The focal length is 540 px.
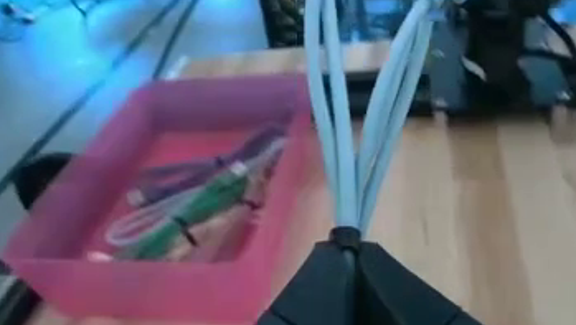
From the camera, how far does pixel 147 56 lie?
3125mm

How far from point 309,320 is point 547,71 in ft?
1.665

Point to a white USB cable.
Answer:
[350,73]

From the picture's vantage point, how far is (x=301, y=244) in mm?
420

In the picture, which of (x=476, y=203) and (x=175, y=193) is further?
(x=175, y=193)

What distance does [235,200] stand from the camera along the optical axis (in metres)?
0.457

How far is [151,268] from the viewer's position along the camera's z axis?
1.108 feet

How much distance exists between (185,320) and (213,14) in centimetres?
331.3

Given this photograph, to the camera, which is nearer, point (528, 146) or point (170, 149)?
point (528, 146)

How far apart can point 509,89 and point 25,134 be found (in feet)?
8.451

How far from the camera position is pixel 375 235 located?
41.4 centimetres

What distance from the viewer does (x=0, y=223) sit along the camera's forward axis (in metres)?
1.999

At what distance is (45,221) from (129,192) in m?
0.103

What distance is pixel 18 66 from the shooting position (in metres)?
3.382

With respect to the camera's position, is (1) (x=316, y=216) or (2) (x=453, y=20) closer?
(1) (x=316, y=216)

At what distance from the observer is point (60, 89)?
2979mm

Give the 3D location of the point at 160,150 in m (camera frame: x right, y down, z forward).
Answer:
(-0.135, -0.012, 0.573)

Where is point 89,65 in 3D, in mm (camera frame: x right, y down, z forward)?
(-1170, -574, 3201)
